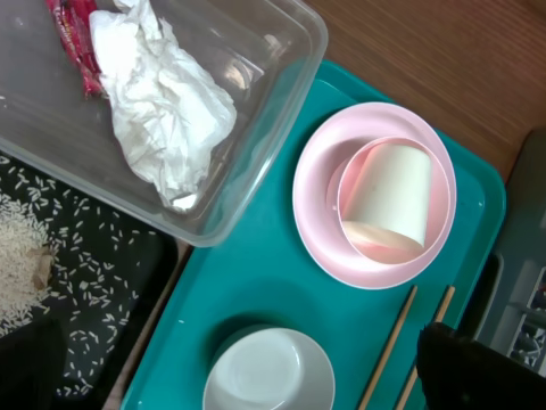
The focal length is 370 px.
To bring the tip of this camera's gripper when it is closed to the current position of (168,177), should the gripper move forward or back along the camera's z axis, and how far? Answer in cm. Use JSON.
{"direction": "forward", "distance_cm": 20.2}

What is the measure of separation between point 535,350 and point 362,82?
303mm

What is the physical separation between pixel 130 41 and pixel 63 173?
11.7cm

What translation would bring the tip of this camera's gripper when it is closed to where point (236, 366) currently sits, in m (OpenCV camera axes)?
(-0.027, 0.121, 0.259)

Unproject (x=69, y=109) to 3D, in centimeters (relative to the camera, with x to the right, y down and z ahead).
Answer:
(-17.3, -8.1, 30.1)

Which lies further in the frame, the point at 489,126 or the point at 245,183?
the point at 489,126

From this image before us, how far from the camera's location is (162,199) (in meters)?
0.31

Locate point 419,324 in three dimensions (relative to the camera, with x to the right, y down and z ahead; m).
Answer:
(0.162, 0.133, 0.424)

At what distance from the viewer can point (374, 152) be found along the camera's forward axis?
0.35m

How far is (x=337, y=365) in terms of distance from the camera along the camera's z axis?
1.290 ft

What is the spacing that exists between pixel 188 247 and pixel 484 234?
1.105 ft

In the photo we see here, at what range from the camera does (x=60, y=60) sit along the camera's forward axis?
0.30m

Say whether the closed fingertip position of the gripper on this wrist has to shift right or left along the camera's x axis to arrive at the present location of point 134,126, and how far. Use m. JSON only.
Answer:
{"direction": "left", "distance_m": 0.101}

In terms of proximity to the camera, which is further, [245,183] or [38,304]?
[38,304]

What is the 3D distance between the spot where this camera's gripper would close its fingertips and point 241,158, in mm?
239

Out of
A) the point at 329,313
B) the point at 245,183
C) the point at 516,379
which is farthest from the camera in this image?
the point at 329,313

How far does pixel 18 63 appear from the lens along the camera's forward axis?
28.8 centimetres

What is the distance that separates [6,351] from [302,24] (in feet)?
0.88

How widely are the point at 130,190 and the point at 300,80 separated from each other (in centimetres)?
17.1

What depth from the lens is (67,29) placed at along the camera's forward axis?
26.6cm

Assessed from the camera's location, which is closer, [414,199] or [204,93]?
[204,93]

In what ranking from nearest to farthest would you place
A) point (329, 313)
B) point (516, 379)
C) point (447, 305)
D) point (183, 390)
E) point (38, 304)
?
point (516, 379) < point (38, 304) < point (183, 390) < point (329, 313) < point (447, 305)

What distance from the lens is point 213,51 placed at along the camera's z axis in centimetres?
33.8

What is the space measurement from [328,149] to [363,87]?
7.3 centimetres

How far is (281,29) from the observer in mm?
289

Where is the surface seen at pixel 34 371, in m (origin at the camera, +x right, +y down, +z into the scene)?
(-0.053, 0.037, 0.077)

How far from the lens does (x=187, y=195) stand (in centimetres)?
31.9
